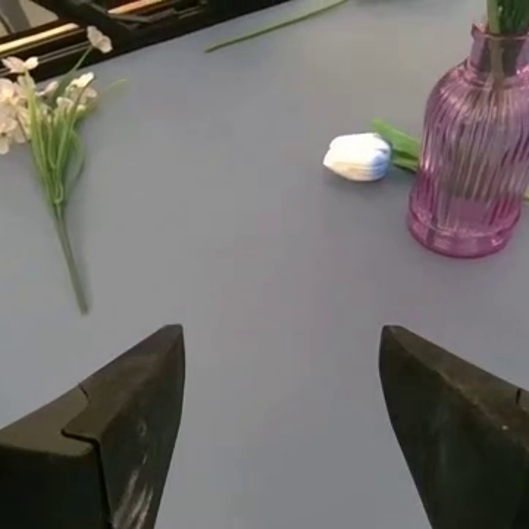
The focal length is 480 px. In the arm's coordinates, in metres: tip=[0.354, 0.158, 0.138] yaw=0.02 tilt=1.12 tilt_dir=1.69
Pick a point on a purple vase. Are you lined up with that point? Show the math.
Purple vase: at (490, 105)
Where the gripper would land, going straight down: (331, 518)
Gap right in the picture ≈ 0.101 m
Gap up in the picture ≈ 0.148 m
Picture right, in the arm's axes = (cos(yaw), sin(yaw)) = (cos(0.02), sin(0.02)) = (1.000, 0.020)
Picture up, in the arm's axes = (-sin(yaw), cos(yaw)) = (-0.020, 1.000)
Move = gap right × picture right + gap up × picture up = 0.101 × (1.000, 0.020) + 0.148 × (-0.020, 1.000) = (0.098, 0.150) m
Goal = tip + move = (0.354, 0.158) + (0.098, 0.150) = (0.452, 0.308) m
Distance to move = √(0.098² + 0.150²) = 0.179 m
Lined up (within 0.02 m)? 0.179 ≥ 0.02, so no
